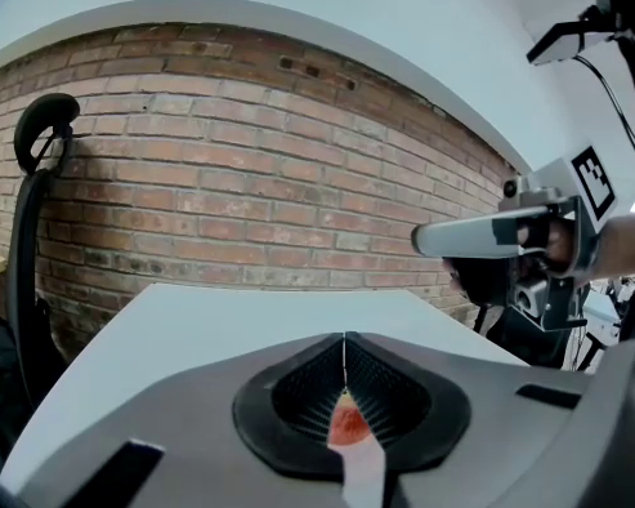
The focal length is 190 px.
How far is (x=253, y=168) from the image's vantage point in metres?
0.436

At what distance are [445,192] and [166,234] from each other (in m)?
0.872

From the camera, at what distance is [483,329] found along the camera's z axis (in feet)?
3.007

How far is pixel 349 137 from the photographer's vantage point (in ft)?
1.550

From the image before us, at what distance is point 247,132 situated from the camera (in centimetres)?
40.9

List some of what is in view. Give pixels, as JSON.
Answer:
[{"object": "apple", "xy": [349, 424]}]

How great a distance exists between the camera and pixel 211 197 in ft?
1.399

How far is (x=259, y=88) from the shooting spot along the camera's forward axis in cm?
38.4

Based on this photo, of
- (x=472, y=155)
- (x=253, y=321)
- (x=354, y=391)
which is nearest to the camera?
(x=354, y=391)

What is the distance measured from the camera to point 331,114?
444mm

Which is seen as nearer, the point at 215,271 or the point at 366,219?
the point at 215,271

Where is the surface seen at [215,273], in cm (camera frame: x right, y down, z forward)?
(-25.5, 5.1, 47.1)

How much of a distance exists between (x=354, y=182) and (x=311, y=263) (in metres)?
0.256

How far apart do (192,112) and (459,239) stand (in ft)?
1.844

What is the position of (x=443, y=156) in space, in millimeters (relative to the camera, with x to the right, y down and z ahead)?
(452, -357, 568)

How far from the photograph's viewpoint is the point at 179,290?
428 millimetres

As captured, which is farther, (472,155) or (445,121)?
(472,155)

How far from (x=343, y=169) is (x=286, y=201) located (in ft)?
0.575
